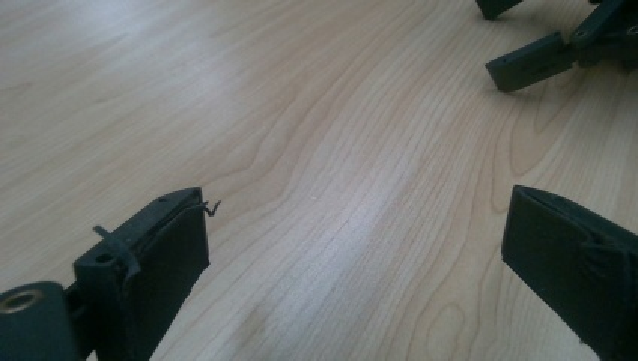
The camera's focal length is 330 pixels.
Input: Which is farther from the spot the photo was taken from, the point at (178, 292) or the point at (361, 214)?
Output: the point at (361, 214)
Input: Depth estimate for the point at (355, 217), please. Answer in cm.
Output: 15.7 centimetres
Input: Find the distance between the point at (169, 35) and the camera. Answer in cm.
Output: 24.2 centimetres
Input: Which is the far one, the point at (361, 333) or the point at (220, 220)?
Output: the point at (220, 220)
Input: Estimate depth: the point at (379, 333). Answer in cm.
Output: 12.9 centimetres
